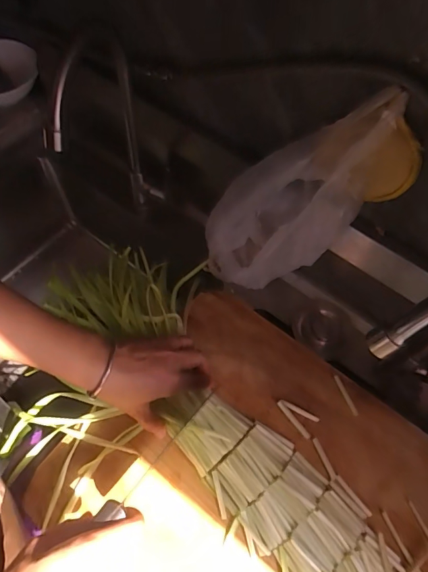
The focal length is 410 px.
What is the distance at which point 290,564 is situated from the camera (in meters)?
0.399

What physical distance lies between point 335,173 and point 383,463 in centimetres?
32.1

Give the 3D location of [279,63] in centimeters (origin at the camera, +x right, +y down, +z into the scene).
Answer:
(7.1, -24.1, 44.3)

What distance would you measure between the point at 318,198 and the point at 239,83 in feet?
0.602

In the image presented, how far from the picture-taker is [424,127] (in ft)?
1.281

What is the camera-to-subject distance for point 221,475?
0.435 m

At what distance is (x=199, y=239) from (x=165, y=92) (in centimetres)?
22.6

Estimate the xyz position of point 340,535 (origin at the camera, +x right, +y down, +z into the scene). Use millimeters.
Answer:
(126, 249, 406)

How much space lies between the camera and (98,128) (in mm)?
719

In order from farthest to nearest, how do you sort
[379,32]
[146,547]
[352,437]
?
[352,437]
[146,547]
[379,32]

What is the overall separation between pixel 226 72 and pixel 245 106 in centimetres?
4.6

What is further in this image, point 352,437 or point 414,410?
point 414,410

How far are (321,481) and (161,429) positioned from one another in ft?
0.595

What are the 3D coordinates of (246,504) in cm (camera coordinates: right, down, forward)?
(3.4, 22.5, 41.9)

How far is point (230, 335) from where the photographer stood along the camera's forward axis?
522 mm

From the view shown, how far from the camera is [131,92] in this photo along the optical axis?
1.984 feet

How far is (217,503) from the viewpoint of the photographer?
42.6 cm

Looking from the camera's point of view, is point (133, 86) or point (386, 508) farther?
point (133, 86)

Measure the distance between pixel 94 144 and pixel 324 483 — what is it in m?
0.653

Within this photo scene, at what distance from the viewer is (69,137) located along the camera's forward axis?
73.7 cm

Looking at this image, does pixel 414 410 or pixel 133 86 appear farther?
pixel 133 86

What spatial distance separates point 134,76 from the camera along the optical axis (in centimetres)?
58.0

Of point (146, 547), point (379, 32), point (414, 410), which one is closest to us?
point (379, 32)
